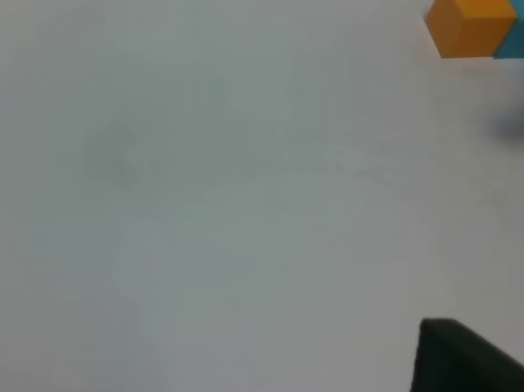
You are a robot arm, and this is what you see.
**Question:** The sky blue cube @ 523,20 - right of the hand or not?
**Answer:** Yes.

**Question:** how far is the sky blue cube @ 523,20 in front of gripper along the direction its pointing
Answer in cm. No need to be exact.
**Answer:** 37

